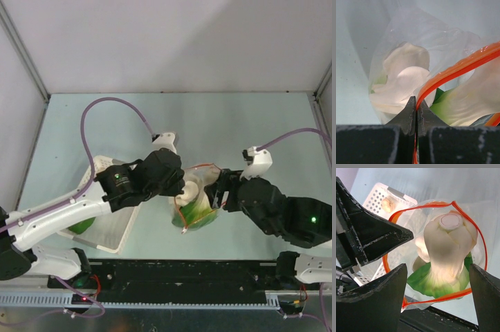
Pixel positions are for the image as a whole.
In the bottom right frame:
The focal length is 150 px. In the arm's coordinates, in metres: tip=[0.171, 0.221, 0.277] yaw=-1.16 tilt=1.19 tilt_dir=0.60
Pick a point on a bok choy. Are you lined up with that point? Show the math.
Bok choy: at (446, 250)
Where the gripper would land if lowered straight down: (454, 272)
Gap right in the image ≈ -0.002 m
Gap up in the image ≈ 0.024 m
Image right, in the arm's axes = (cos(yaw), sin(yaw)) = (cos(-1.16), sin(-1.16)) = (0.399, -0.917)
Image up, in the arm's axes = (-sin(yaw), cos(yaw)) = (0.917, 0.399)
Move = gap right * image right + gap up * image up = -0.002 * (0.399, -0.917) + 0.024 * (0.917, 0.399) = (0.021, 0.011) m
New position = tip + move = (0.171, 0.221) + (0.021, 0.011) = (0.192, 0.232) m
Distance to move = sqrt(0.021^2 + 0.011^2) = 0.024 m
Lined up (within 0.02 m)? 0.024 >= 0.02, so no
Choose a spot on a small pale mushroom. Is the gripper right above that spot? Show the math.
Small pale mushroom: at (388, 203)
Where the gripper would land if lowered straight down: (454, 272)
Gap right in the image ≈ -0.287 m
Gap up in the image ≈ 0.272 m
Image right, in the arm's axes = (cos(yaw), sin(yaw)) = (cos(-1.16), sin(-1.16)) = (0.399, -0.917)
Image up, in the arm's axes = (-sin(yaw), cos(yaw)) = (0.917, 0.399)
Move = gap right * image right + gap up * image up = -0.287 * (0.399, -0.917) + 0.272 * (0.917, 0.399) = (0.135, 0.372) m
New position = tip + move = (0.171, 0.221) + (0.135, 0.372) = (0.306, 0.593) m
Distance to move = sqrt(0.135^2 + 0.372^2) = 0.396 m
Lined up (within 0.02 m)? 0.396 >= 0.02, so no
